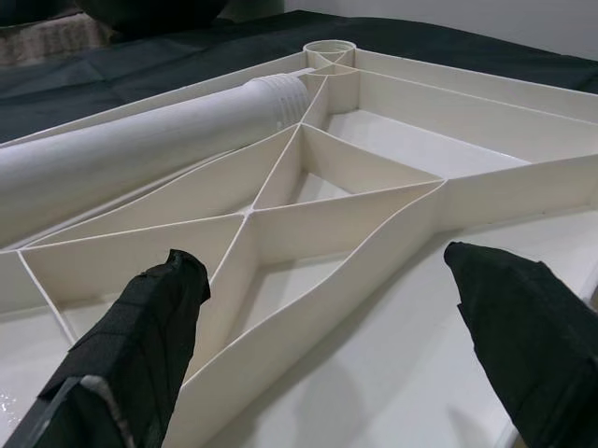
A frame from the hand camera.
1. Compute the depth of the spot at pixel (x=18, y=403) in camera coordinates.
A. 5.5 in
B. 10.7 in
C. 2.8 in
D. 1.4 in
A. 5.5 in
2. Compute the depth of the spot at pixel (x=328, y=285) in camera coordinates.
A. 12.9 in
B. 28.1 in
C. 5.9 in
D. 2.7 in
C. 5.9 in
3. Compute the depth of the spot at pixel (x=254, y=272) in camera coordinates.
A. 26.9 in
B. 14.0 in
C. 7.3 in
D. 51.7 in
C. 7.3 in
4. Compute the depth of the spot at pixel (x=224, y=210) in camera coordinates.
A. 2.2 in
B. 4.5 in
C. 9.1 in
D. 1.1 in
C. 9.1 in
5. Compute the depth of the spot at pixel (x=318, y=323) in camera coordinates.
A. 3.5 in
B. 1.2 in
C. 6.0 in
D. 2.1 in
C. 6.0 in
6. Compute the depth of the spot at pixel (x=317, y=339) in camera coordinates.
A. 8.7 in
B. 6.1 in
B. 6.1 in
